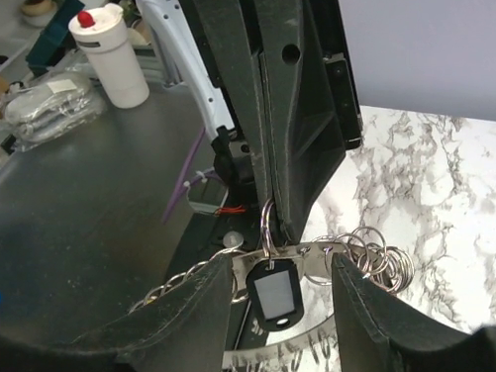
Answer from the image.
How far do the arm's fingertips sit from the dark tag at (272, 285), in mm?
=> 16 millimetres.
